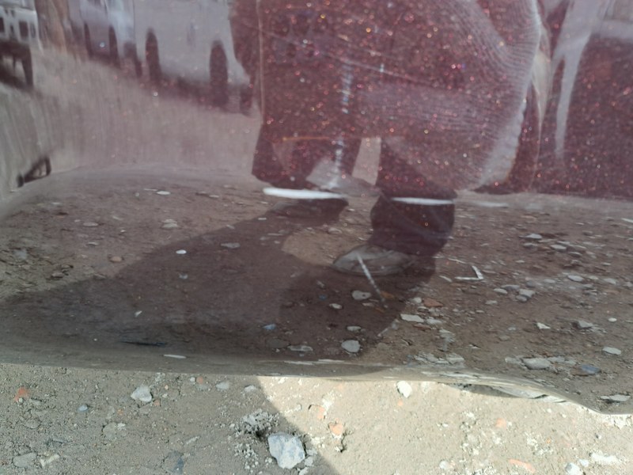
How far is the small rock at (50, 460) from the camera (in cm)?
63.8
